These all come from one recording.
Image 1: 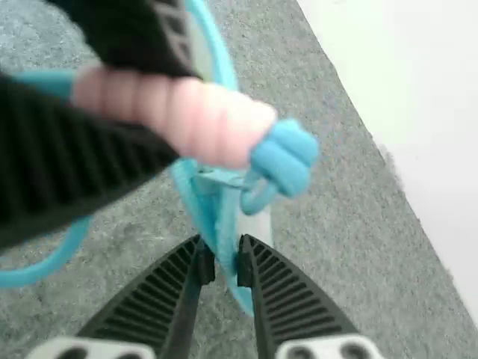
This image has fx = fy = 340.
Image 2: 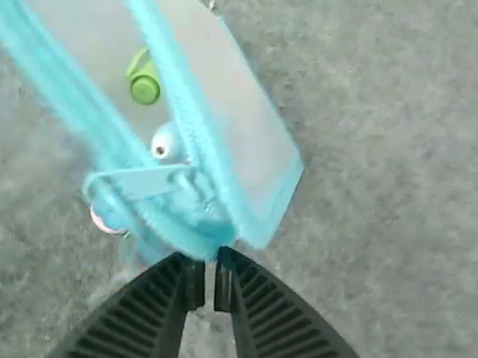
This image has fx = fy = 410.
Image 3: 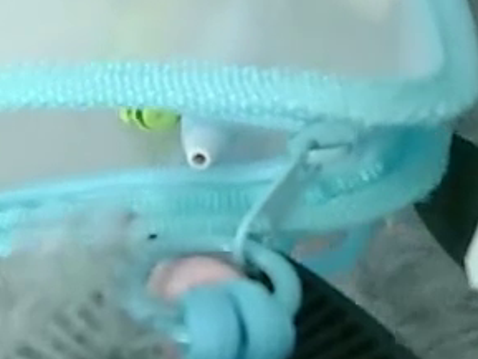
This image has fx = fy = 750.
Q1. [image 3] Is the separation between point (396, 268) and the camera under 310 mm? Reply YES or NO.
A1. YES

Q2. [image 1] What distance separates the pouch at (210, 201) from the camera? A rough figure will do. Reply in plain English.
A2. It's about 126 mm away.

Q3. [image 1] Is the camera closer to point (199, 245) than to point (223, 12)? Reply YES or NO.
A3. YES

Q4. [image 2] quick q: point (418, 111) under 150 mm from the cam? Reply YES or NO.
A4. NO

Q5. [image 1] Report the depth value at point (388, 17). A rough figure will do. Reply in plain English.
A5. Estimated at 410 mm.

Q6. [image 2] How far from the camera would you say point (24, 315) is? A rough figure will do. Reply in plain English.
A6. Point (24, 315) sits about 262 mm away.

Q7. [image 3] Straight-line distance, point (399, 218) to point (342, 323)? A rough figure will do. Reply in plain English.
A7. Roughly 137 mm in a straight line.

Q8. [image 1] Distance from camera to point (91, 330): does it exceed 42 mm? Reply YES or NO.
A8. YES

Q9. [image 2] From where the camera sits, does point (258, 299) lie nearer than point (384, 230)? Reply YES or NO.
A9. YES

